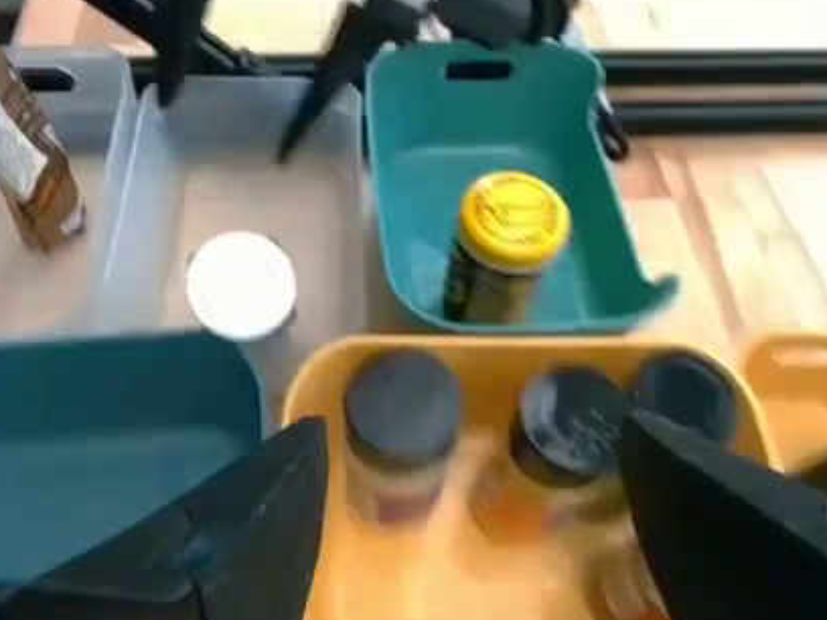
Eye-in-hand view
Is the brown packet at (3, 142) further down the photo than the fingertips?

nope

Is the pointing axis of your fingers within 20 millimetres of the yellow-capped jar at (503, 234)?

nope

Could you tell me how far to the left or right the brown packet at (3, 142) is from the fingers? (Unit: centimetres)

left: 21.7 centimetres

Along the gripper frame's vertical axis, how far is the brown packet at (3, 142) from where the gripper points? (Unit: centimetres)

up: 2.9 centimetres

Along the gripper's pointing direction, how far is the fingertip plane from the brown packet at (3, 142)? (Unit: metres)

around 0.254 metres

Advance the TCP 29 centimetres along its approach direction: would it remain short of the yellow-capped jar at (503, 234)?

nope

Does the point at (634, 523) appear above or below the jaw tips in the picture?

below

